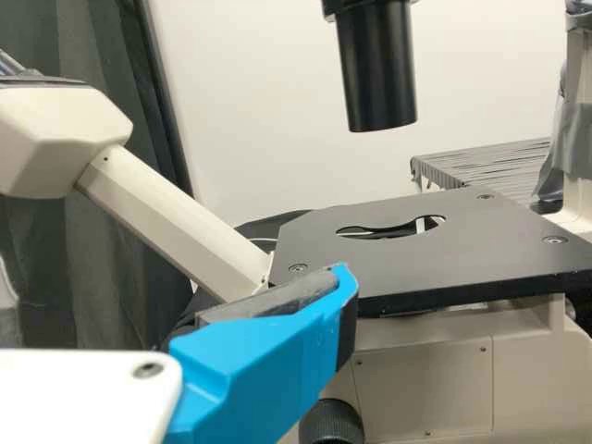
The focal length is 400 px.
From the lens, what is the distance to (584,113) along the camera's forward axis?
267 mm

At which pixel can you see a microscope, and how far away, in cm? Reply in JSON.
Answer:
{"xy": [436, 245], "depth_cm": 26.9}

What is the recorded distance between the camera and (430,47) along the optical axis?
0.981 metres

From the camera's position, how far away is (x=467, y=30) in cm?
96.0

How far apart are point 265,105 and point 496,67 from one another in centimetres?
57.4

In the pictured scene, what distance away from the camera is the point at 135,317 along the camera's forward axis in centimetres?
120.3

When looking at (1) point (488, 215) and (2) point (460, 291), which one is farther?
(1) point (488, 215)

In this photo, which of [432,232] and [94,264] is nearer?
[432,232]

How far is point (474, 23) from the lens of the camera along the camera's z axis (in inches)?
37.59

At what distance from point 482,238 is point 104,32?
1.163m

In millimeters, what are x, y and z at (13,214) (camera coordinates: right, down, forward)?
(-585, -17, 845)

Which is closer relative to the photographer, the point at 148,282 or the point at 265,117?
the point at 265,117

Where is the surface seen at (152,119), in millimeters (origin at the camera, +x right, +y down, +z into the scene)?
(-399, -285, 1128)

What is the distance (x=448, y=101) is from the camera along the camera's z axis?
1.013m

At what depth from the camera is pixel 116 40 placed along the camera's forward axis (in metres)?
1.130

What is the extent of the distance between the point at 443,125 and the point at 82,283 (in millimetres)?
989

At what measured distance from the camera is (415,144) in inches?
41.47

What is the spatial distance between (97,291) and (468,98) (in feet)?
3.486
